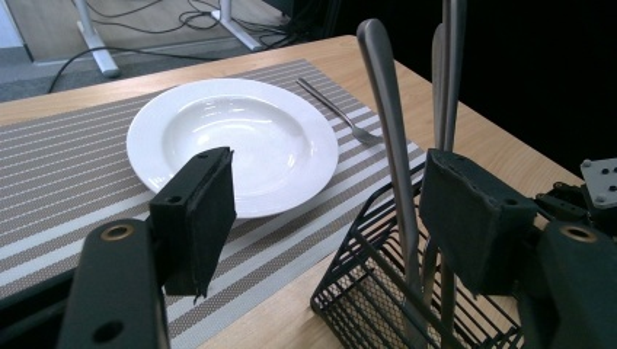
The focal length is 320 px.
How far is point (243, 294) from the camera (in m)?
0.253
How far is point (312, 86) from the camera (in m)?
0.478
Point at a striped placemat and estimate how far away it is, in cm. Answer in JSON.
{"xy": [72, 186], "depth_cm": 28.9}
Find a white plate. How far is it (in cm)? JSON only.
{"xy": [240, 114], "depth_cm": 38.3}
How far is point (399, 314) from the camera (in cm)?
26.4
